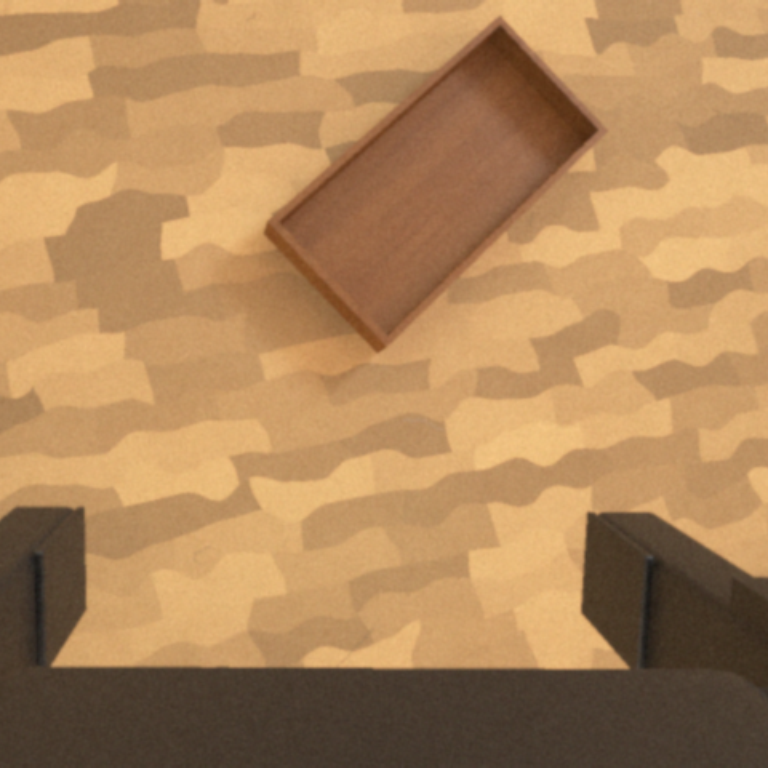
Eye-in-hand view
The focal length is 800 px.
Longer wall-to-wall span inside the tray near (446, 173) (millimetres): 84
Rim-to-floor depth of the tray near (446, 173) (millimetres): 8
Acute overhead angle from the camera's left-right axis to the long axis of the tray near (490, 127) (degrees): 45
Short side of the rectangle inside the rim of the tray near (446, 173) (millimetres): 39
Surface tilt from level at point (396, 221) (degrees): 0
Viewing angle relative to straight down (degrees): 17
